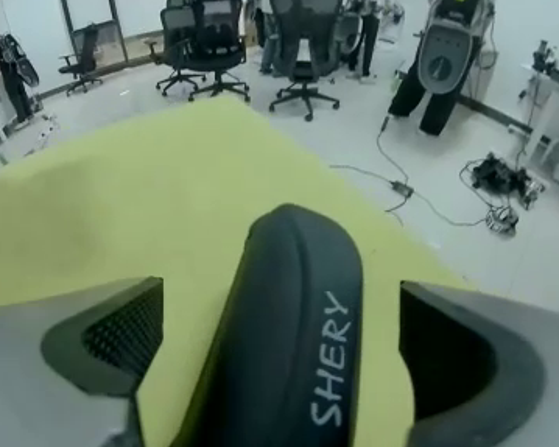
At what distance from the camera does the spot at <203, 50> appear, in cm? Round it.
203 centimetres
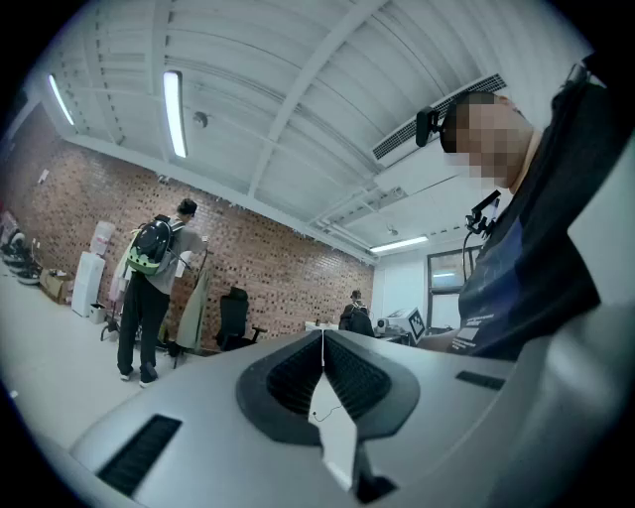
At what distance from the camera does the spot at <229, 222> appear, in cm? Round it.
230 centimetres
